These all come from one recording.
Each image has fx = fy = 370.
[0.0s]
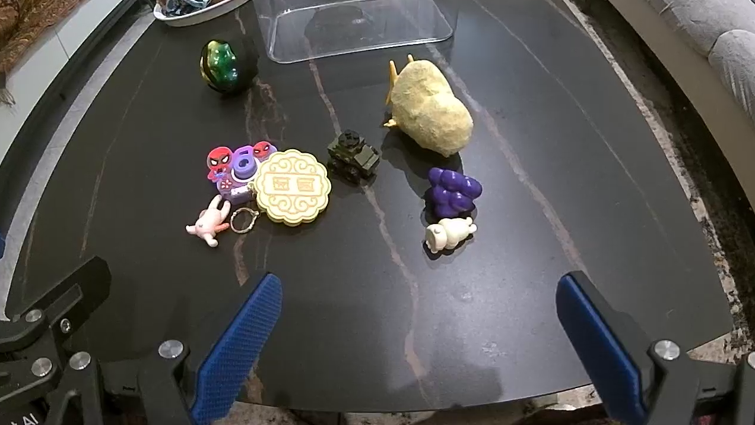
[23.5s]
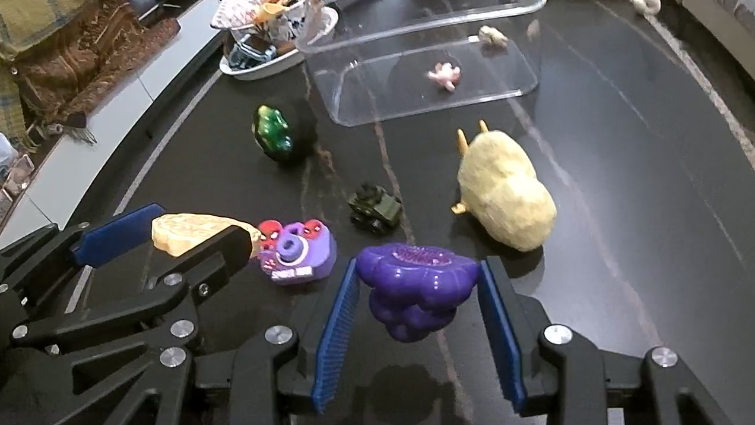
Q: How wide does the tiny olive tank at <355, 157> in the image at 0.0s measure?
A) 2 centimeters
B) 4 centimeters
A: B
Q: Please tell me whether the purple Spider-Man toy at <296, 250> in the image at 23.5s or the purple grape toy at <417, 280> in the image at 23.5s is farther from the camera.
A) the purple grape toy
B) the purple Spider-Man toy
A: B
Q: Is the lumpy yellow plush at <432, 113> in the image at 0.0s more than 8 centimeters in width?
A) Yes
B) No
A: B
